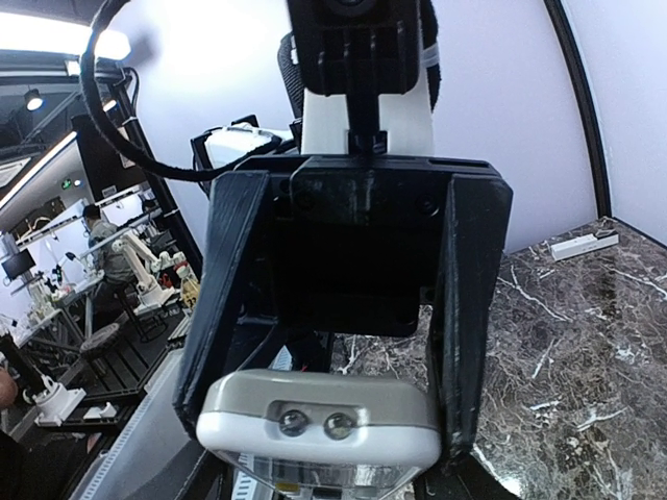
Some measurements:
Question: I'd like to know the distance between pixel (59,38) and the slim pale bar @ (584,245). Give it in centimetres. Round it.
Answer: 107 centimetres

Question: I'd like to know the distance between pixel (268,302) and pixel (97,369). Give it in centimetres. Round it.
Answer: 229 centimetres

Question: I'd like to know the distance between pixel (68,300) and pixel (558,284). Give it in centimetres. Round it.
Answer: 355 centimetres

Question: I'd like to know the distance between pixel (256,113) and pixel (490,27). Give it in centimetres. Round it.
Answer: 55 centimetres

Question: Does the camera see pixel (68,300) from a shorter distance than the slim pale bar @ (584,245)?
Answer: No

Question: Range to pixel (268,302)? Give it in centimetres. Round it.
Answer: 12 centimetres

